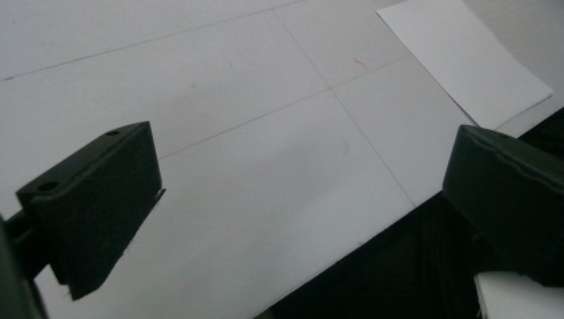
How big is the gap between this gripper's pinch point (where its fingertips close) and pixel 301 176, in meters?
0.09

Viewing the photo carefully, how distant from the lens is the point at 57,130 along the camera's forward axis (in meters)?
0.17

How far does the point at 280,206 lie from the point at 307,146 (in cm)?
4.8

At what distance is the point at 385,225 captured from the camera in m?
0.19

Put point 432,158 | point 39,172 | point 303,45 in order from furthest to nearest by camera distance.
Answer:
point 303,45
point 432,158
point 39,172

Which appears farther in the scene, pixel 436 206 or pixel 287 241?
pixel 436 206

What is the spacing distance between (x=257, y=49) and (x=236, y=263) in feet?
0.53

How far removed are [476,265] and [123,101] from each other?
0.28 m

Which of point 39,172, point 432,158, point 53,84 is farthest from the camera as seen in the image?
point 432,158

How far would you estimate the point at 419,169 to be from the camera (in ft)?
0.69

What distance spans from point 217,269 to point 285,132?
0.324 ft

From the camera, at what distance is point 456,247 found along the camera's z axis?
23.2 centimetres

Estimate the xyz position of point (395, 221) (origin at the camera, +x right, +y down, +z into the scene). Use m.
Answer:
(0.075, 0.041, 0.191)

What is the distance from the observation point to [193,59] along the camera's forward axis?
21.4cm

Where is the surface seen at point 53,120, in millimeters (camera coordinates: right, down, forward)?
(-141, -24, 176)

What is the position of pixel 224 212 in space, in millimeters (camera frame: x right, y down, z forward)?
(-35, 31, 173)

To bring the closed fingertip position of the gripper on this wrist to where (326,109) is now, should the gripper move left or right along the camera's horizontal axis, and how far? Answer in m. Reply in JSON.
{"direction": "right", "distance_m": 0.029}

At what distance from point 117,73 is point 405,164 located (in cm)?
21.3

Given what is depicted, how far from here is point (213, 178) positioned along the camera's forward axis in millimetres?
180

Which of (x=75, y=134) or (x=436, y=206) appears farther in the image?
(x=436, y=206)

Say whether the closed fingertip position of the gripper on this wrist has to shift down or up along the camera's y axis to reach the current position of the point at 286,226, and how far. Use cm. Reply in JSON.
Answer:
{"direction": "down", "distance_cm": 4.6}

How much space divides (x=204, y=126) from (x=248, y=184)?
4.9 cm

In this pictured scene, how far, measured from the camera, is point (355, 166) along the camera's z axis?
20.2 cm

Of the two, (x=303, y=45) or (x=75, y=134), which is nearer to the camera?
(x=75, y=134)

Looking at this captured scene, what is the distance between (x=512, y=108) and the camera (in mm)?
253

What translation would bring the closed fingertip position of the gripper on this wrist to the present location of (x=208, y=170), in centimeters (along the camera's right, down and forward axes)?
(-5.1, 1.2, 7.4)

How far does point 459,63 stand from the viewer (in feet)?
0.87
